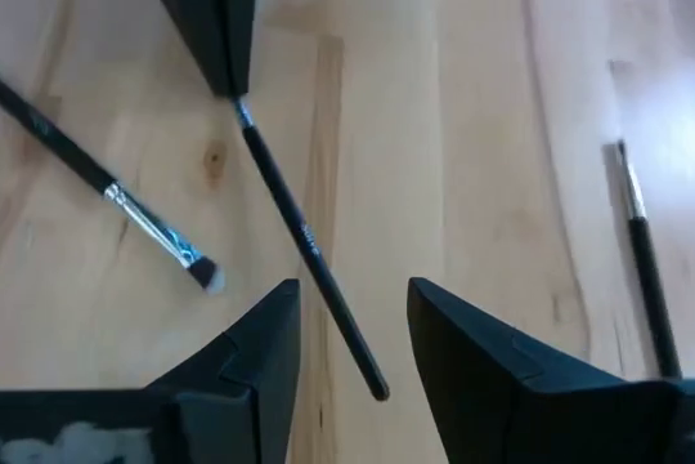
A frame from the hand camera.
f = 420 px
(1) With 12 o'clock as straight ahead, which is closer to the direction of the silver ferrule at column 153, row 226 for a viewer in front of the camera looking back at it: 9 o'clock or 3 o'clock?
Solution: 3 o'clock
(2) If the image is split into two equal columns numbered 0 and 1 from the left, which holds the silver ferrule, column 1 or column 0?
Solution: column 0
